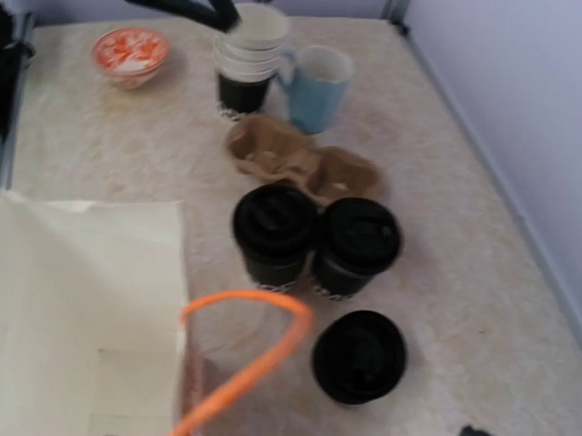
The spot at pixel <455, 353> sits 52.9 cm from the camera.
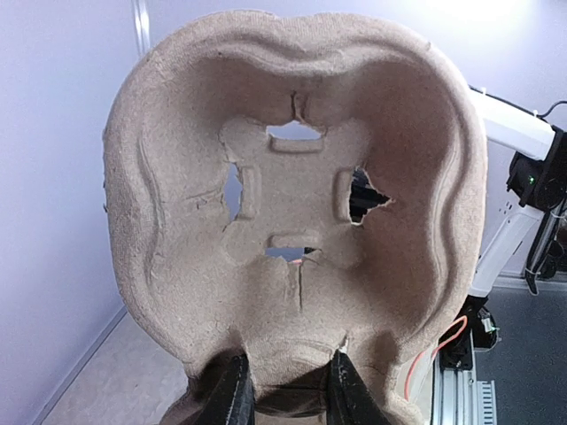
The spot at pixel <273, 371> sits 8.4 cm from the camera.
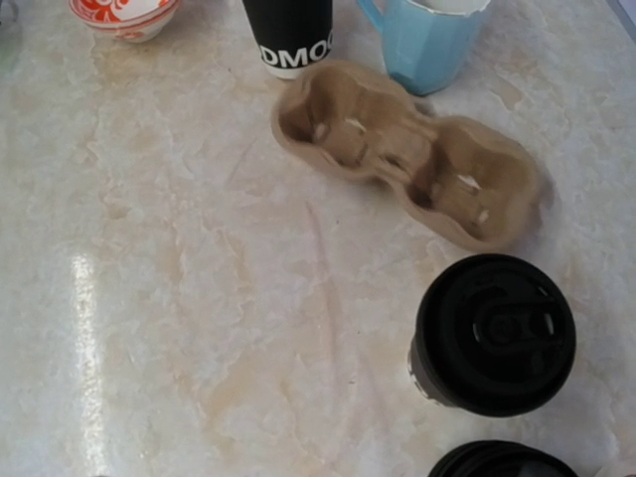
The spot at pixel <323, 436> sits 33.9 cm from the camera.
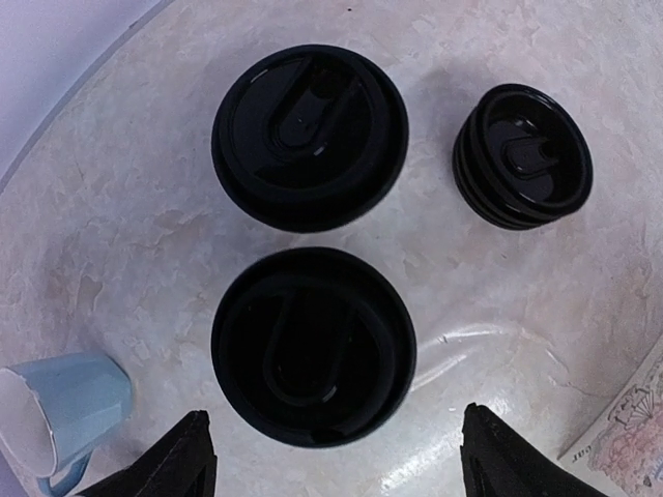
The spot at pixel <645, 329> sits 22.6 cm from the camera.
